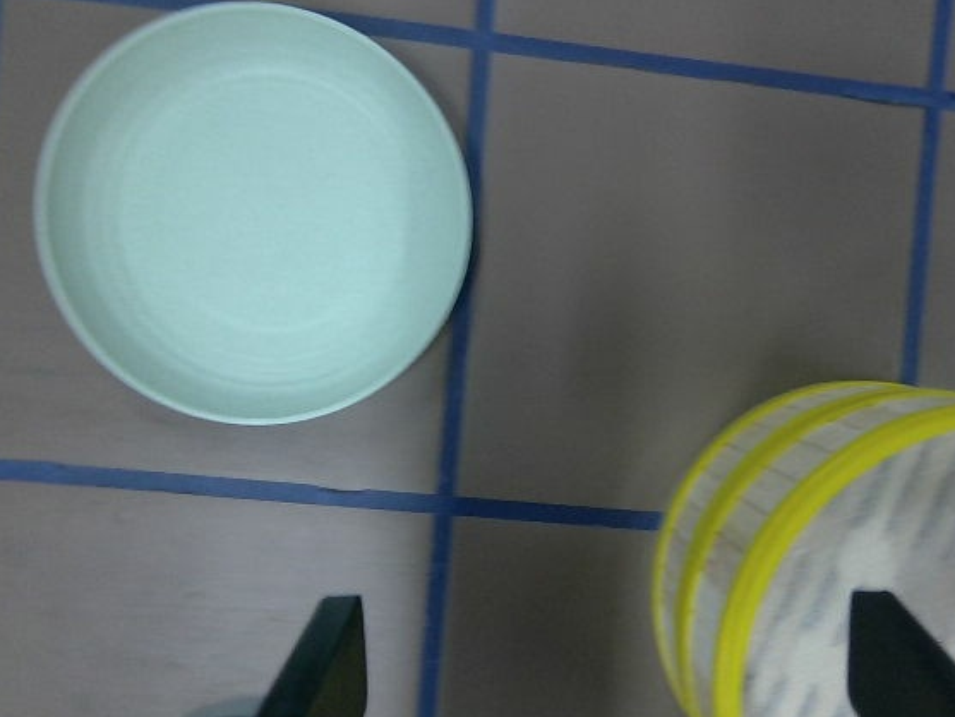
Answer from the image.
In the wrist view, how should the gripper be shifted to sit in line with the pale green plate seen at (254,191)?
(1) right 16.0 cm, up 10.1 cm (2) right 16.0 cm, down 10.1 cm (3) left 16.0 cm, up 10.1 cm (4) left 16.0 cm, down 10.1 cm
3
The pale green plate seen at (254,191) — depth?
(1) 28.7 cm (2) 14.0 cm (3) 41.1 cm (4) 20.0 cm
3
